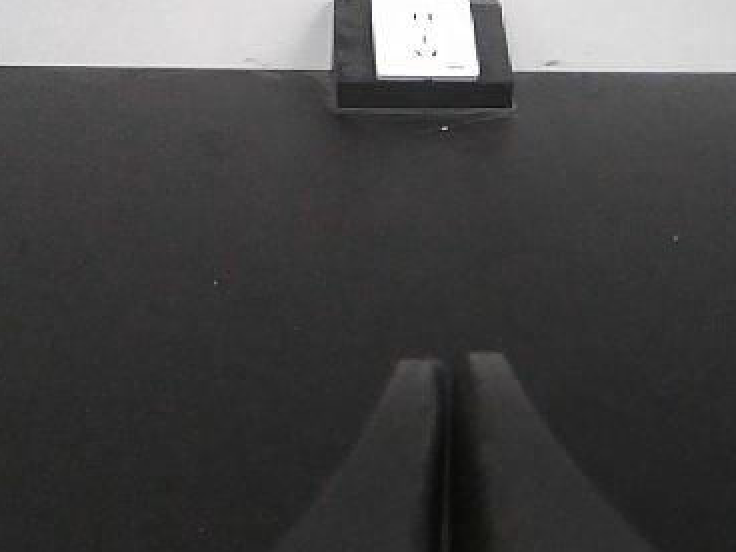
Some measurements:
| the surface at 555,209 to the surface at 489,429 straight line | 58.1 cm |
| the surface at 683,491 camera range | 44.4 cm |
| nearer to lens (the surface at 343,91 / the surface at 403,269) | the surface at 403,269 |
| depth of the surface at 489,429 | 9.7 cm |
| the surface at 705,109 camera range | 82.3 cm |
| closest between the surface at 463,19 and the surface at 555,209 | the surface at 555,209 |
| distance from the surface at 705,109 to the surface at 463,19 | 22.4 cm |
